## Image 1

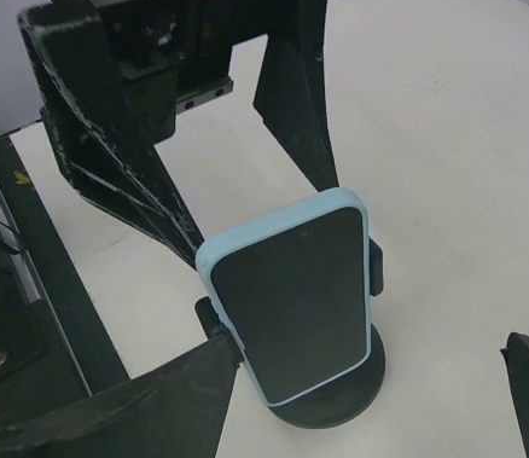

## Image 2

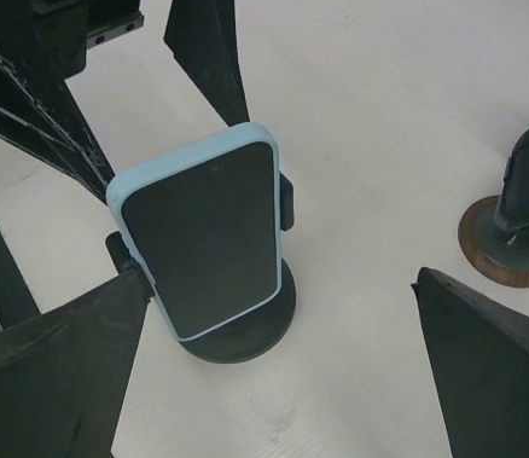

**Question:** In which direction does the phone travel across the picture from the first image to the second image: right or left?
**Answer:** left

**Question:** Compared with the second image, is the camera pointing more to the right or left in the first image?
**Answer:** left

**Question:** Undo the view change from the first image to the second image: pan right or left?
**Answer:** left

